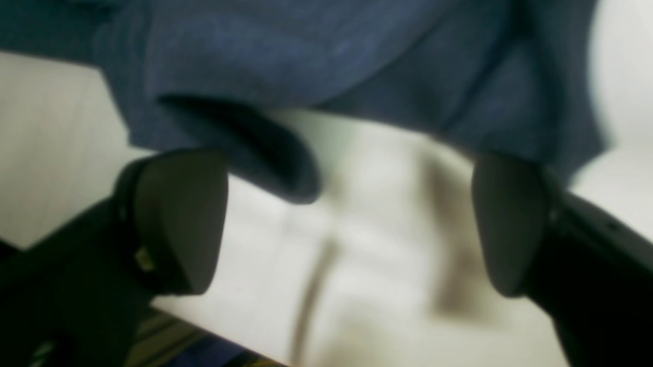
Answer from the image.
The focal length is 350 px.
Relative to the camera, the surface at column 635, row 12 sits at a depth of 14.6 cm.
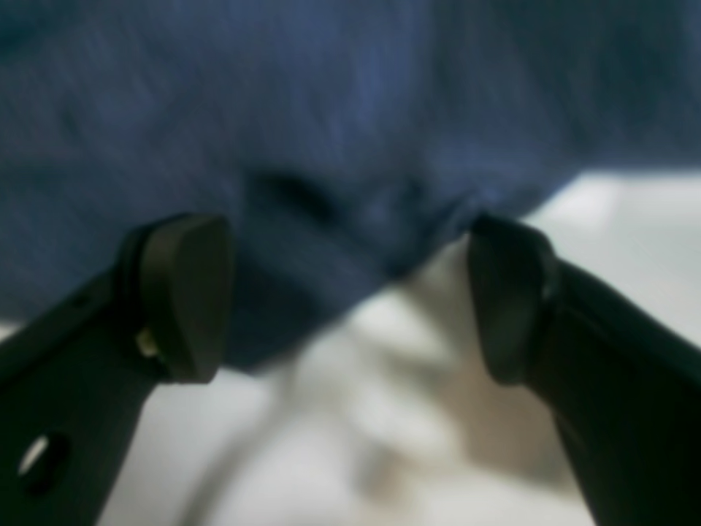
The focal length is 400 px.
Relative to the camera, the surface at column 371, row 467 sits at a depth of 13.7 cm.
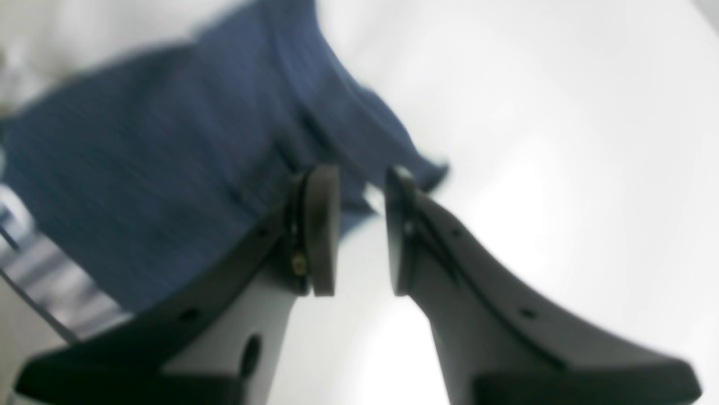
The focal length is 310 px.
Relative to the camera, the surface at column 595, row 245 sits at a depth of 25.0 cm.
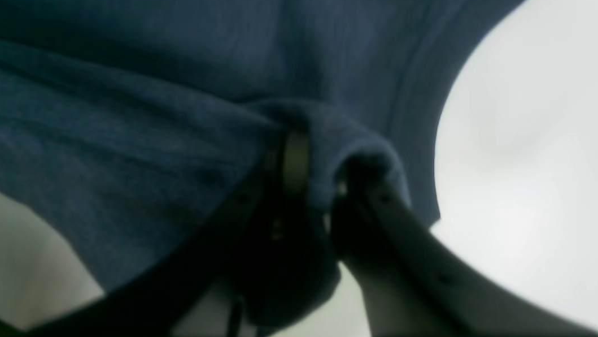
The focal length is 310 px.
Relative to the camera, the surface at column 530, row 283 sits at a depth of 19.1 cm.
